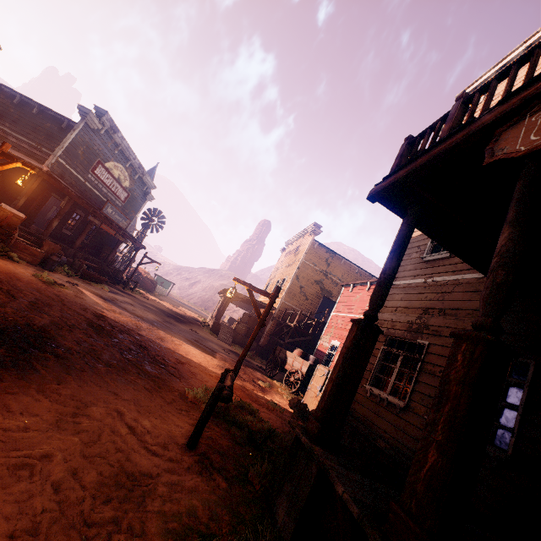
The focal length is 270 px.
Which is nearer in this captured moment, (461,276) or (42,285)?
(461,276)

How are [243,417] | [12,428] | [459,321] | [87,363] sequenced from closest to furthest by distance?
[12,428]
[87,363]
[459,321]
[243,417]

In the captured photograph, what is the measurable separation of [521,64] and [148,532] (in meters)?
5.92

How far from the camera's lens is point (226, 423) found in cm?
525

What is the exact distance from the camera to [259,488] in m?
3.69

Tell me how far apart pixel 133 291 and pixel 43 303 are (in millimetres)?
15264

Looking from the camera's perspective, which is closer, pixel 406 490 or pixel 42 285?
pixel 406 490

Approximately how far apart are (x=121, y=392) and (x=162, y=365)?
103 inches

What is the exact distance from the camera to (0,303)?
544cm

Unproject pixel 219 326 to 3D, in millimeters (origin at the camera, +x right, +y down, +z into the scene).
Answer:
(-4035, 4435, 21344)

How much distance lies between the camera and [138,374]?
544 cm

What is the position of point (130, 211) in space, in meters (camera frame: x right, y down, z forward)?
(-12.07, -5.07, 23.34)

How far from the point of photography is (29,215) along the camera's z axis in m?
14.0

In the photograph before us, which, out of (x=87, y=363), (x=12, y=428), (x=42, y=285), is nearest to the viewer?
(x=12, y=428)

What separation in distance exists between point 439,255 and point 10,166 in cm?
1256

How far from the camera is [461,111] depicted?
362cm

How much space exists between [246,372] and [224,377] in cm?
724

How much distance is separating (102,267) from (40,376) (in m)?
18.3

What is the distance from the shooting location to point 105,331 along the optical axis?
7152mm

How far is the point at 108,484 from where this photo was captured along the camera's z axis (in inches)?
98.3

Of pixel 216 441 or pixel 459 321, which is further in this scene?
pixel 459 321

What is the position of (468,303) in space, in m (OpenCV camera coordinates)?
(4.15, 0.70, 5.67)

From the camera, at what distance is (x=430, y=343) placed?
19.7 ft
